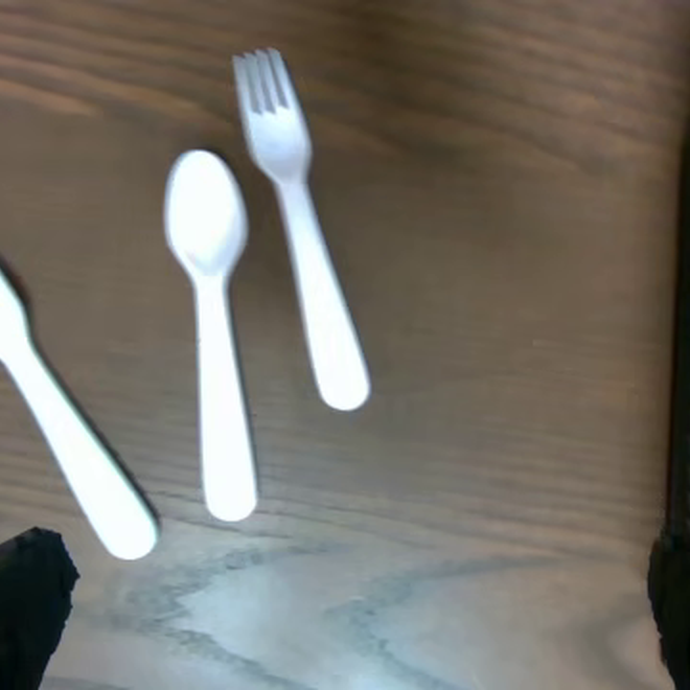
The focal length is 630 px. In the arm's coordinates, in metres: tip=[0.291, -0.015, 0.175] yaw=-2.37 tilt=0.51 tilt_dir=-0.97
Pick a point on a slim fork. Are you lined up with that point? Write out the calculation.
Slim fork: at (275, 123)
Going straight down, the gripper lands at: (311, 437)
Error right in the image ≈ -0.019 m
Error up in the image ≈ 0.140 m
Image right, in the arm's axes = (cos(yaw), sin(yaw)) = (cos(-2.37), sin(-2.37)) = (-0.717, -0.697)
Image up, in the arm's axes = (-sin(yaw), cos(yaw)) = (0.697, -0.717)
Move = error right × image right + error up × image up = -0.019 × (-0.717, -0.697) + 0.140 × (0.697, -0.717) = (0.111, -0.087) m
Target = tip + move = (0.291, -0.015) + (0.111, -0.087) = (0.402, -0.102) m
Length of the move = √(0.111² + (-0.087)²) = 0.141 m
Lined up (within 0.02 m)? 0.141 ≥ 0.02, so no
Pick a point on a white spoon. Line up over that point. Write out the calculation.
White spoon: at (206, 211)
Going straight down, the gripper lands at: (311, 437)
Error right in the image ≈ -0.048 m
Error up in the image ≈ 0.098 m
Image right, in the arm's axes = (cos(yaw), sin(yaw)) = (cos(-2.37), sin(-2.37)) = (-0.717, -0.697)
Image up, in the arm's axes = (-sin(yaw), cos(yaw)) = (0.697, -0.717)
Move = error right × image right + error up × image up = -0.048 × (-0.717, -0.697) + 0.098 × (0.697, -0.717) = (0.103, -0.037) m
Target = tip + move = (0.291, -0.015) + (0.103, -0.037) = (0.394, -0.052) m
Length of the move = √(0.103² + (-0.037)²) = 0.109 m
Lined up already (within 0.02 m)? 0.109 ≥ 0.02, so no
